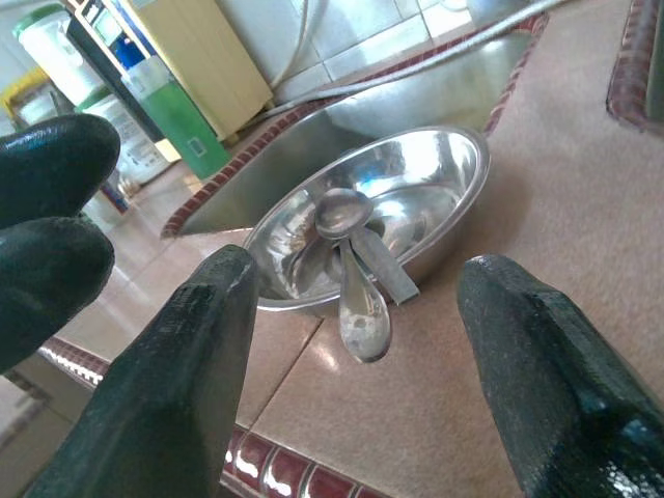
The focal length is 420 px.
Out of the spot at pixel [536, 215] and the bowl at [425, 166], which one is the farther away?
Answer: bowl at [425, 166]
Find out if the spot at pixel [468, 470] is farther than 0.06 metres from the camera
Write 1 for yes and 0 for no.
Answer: 1
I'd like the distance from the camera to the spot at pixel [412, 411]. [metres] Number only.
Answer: 0.132
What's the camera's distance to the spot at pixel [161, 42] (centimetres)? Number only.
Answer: 58.6
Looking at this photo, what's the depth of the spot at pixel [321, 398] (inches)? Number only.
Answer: 6.2
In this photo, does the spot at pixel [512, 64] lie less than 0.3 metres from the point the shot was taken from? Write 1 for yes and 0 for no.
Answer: 0
